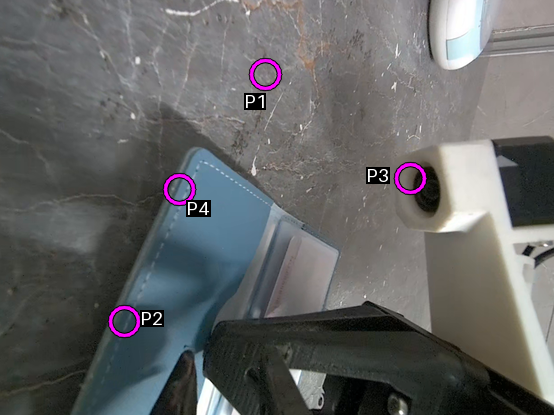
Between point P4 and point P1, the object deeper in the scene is point P1.
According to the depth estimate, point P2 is 8.9 centimeters from the camera.
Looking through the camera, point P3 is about 14.4 centimeters away.
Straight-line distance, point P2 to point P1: 10.4 centimeters.
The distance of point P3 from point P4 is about 10.1 centimeters.
